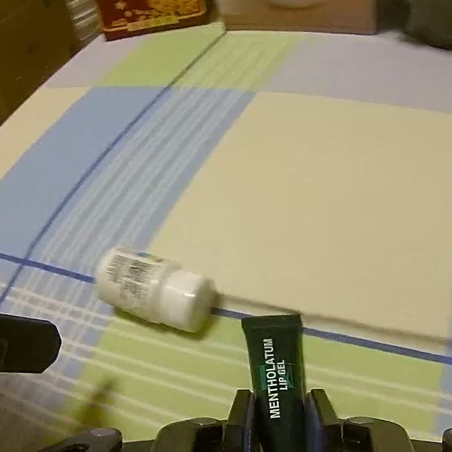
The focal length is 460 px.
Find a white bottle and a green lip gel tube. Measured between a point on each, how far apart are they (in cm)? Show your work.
White bottle: pixel (151, 287), depth ≈ 18.1 cm
Green lip gel tube: pixel (272, 337), depth ≈ 14.8 cm
Offset across the image ≈ 5.1 cm
Depth offset = 18.1 - 14.8 = 3.3 cm
Distance = sqrt(offset across the image^2 + depth offset^2) = sqrt(5.1^2 + 3.3^2) = 6.1 cm
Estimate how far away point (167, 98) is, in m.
0.30
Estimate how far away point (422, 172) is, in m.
0.23
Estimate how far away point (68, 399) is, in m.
0.18
